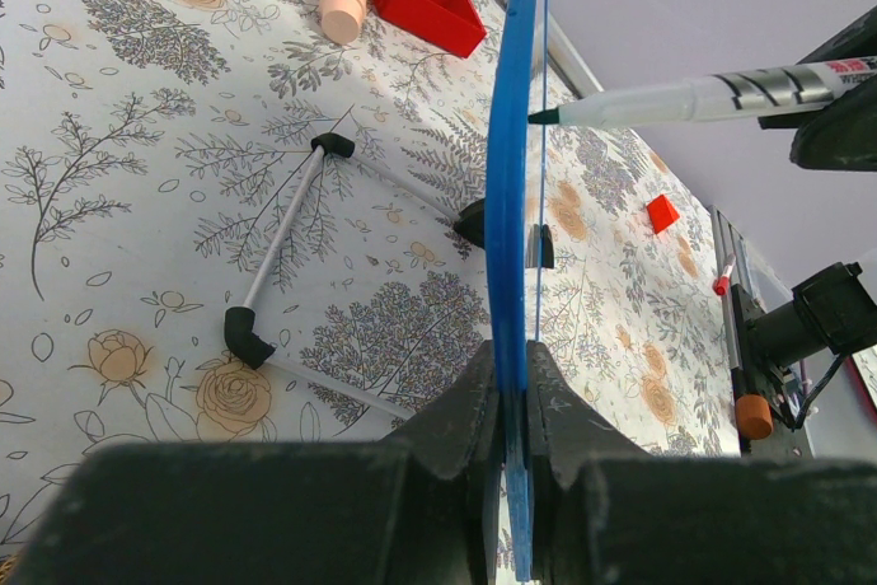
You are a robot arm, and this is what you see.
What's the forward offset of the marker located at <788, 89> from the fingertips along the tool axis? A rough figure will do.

28mm

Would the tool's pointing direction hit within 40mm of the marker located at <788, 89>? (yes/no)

no

